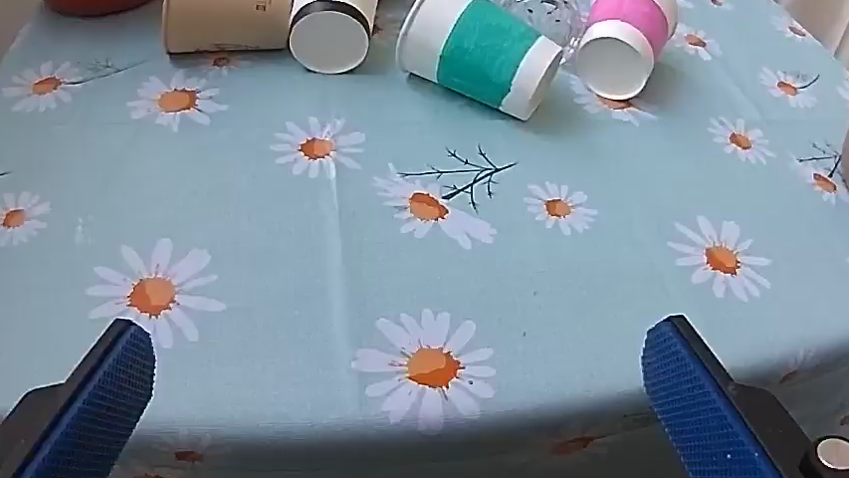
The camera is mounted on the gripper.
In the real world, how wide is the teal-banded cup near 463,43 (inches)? Roughly 2.4 in.
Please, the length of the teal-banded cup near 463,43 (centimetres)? Roughly 10.0 cm.
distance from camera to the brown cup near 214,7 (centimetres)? Roughly 39.6 cm.
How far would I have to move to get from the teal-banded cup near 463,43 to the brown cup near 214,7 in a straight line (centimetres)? Roughly 16.9 cm.
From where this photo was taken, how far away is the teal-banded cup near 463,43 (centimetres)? Roughly 37.9 cm.
